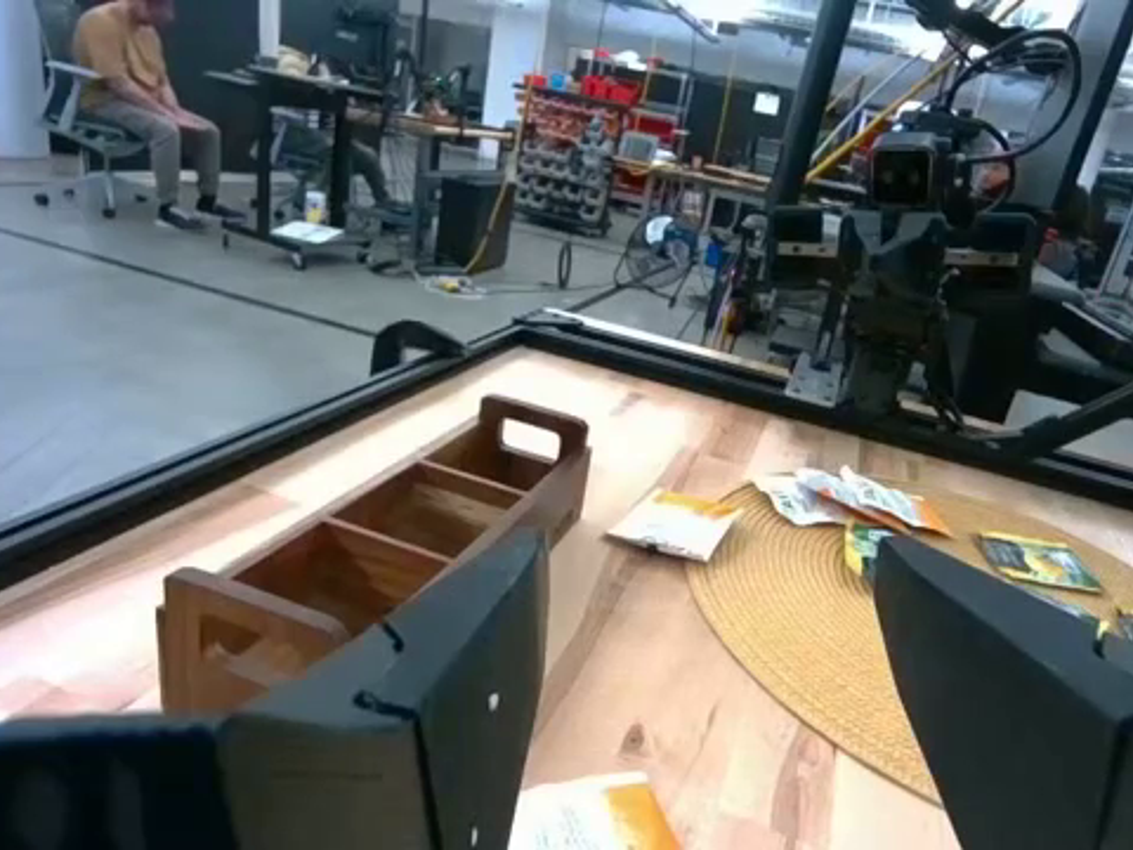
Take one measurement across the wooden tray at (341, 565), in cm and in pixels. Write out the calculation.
Actual size ≈ 26.2 cm
Edges: (161, 657), (586, 435)
Size in the image = √((586 − 161)² + (657 − 435)²) = 479 px
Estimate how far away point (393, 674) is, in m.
0.065
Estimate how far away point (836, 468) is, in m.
0.692
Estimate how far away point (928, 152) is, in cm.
55.0
